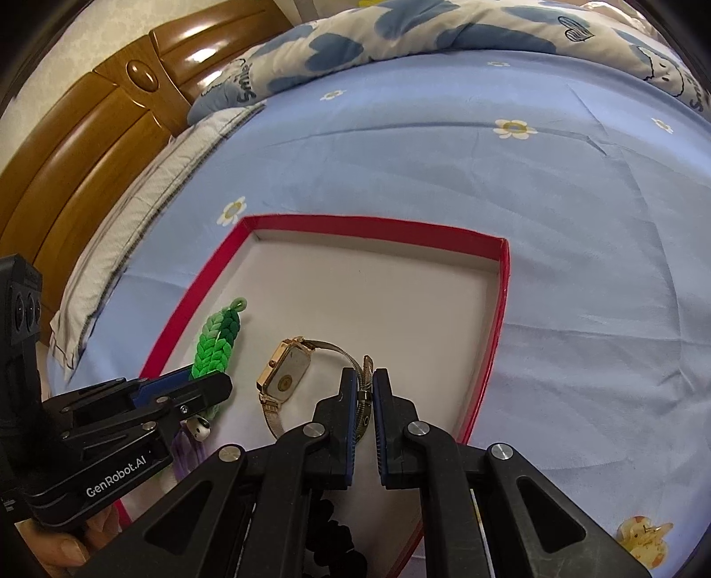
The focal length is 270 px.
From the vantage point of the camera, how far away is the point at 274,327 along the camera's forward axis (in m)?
0.175

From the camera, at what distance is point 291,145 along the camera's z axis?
0.320 meters

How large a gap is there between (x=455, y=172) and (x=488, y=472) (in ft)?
0.681

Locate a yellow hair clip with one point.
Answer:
(642, 535)

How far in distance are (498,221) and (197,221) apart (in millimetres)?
352

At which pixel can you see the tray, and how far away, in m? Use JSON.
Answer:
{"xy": [373, 225], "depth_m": 0.166}

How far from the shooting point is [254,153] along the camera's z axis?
1.166 ft

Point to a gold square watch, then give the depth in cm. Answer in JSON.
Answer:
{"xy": [286, 371], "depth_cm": 13.8}

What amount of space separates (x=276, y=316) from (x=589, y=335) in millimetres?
192

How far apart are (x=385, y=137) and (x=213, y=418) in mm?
299

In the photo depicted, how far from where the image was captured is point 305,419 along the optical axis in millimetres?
136

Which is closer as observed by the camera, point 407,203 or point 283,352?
point 283,352

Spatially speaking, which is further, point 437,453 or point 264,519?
point 437,453

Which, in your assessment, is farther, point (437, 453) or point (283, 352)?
point (283, 352)

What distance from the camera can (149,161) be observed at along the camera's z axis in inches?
23.93

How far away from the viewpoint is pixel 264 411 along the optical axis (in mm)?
130

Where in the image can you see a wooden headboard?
[89, 133]

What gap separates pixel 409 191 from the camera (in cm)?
19.9

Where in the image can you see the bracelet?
[217,342]

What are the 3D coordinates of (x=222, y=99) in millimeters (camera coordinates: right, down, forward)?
(-404, -598, 548)

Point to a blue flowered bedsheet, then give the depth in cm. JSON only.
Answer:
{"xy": [444, 146], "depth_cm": 21.5}

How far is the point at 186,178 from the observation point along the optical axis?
17.29 inches

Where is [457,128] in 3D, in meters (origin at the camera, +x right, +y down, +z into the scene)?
(0.097, -0.181, 0.225)
